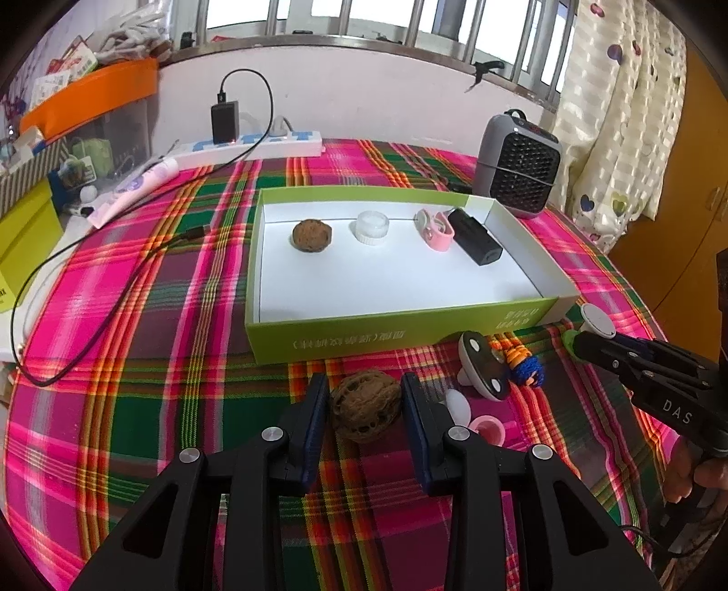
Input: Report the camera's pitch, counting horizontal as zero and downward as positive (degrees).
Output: Approx. 45 deg
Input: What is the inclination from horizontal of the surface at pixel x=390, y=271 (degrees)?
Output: Approx. 1 deg
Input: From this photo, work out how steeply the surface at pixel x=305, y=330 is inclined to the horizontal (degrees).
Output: Approx. 88 deg
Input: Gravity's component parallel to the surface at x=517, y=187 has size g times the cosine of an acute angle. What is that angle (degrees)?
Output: Approx. 8 deg
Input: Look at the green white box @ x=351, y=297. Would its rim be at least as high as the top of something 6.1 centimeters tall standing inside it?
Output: No
